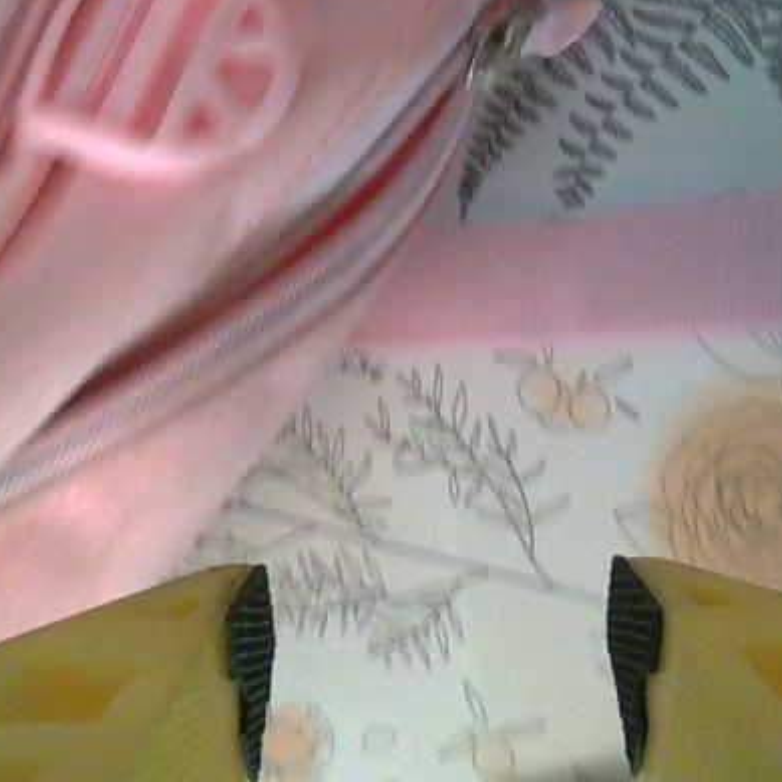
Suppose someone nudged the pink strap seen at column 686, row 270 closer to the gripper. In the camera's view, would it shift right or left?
left
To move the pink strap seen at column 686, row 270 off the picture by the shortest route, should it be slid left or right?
right
